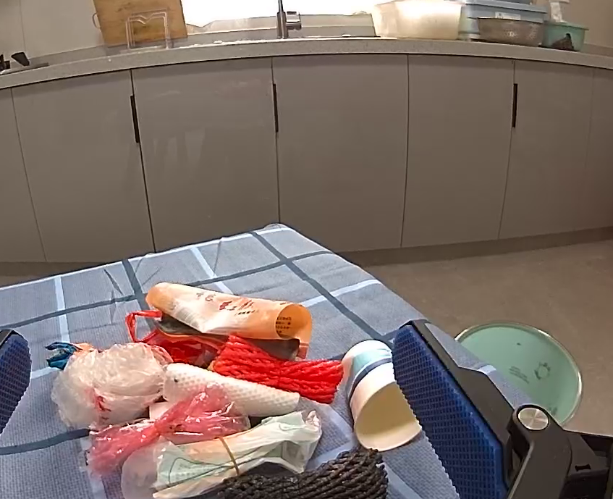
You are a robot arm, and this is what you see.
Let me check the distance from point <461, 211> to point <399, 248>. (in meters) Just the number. 0.26
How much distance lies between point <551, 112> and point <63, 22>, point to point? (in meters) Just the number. 2.00
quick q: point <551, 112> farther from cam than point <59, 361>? yes
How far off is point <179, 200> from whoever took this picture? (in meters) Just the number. 1.39
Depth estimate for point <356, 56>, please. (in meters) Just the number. 1.25
